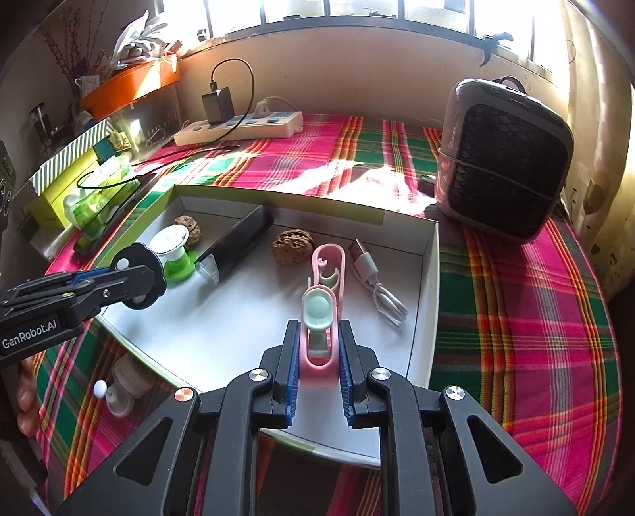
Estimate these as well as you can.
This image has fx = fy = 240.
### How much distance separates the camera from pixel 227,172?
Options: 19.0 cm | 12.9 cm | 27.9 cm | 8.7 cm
27.9 cm

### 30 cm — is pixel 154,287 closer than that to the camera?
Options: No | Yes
Yes

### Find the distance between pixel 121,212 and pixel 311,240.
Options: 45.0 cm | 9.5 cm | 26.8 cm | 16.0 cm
26.8 cm

